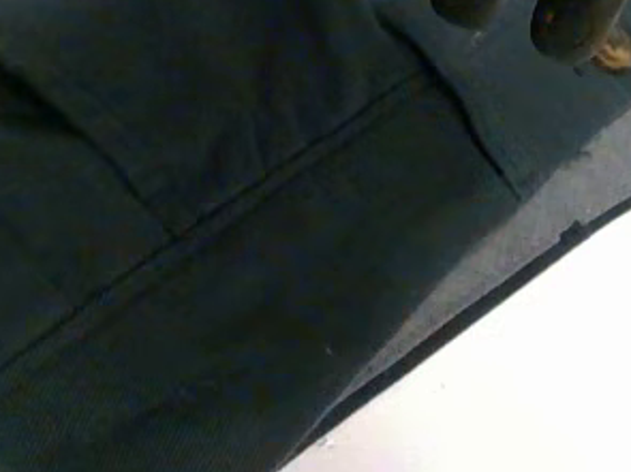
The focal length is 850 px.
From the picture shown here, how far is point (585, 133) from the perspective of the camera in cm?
23.0

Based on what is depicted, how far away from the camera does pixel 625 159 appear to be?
9.44 inches

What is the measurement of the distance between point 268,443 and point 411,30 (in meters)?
0.108

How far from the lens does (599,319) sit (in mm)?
216

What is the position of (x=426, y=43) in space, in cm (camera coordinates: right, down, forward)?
(2.8, -4.8, 21.1)

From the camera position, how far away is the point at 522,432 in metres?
0.193

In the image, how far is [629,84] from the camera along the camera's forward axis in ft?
0.809

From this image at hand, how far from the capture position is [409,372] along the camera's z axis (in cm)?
18.4

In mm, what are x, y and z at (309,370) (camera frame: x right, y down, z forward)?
(-2, 26, 170)

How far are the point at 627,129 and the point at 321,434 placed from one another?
5.22 inches

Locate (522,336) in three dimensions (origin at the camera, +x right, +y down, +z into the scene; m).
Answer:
(0.048, 0.023, 0.204)

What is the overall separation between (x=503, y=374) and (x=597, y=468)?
2.9 centimetres

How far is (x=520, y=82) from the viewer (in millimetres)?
223

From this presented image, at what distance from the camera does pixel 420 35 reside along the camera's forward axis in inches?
8.31

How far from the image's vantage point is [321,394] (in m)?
0.170

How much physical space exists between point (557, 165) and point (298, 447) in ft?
0.338

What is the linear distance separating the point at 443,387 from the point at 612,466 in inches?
1.75
